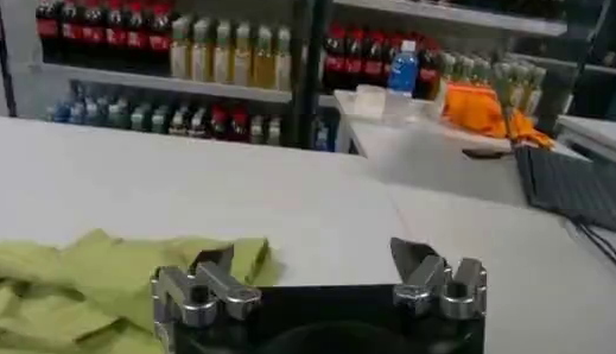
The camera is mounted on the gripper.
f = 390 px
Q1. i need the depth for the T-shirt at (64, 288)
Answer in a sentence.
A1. The T-shirt at (64, 288) appears at a camera distance of 13 in.

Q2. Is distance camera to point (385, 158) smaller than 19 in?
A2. nope

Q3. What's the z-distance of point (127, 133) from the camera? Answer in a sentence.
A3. The scene depth at point (127, 133) is 27 in.

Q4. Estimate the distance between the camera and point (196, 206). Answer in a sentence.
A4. From where the picture was taken, point (196, 206) is about 20 in away.

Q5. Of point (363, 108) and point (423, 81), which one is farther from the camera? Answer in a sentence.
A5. Of the pair point (423, 81) and point (363, 108), the one farther out is point (423, 81).

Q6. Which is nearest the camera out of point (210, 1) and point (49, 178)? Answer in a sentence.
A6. Of point (49, 178) and point (210, 1), the one nearer the lens is point (49, 178).

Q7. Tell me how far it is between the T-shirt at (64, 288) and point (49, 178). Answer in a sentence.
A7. A straight line from the T-shirt at (64, 288) to point (49, 178) would be 10 in long.

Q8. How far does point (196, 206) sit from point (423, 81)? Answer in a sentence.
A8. The real-world distance between point (423, 81) and point (196, 206) is approximately 47 in.

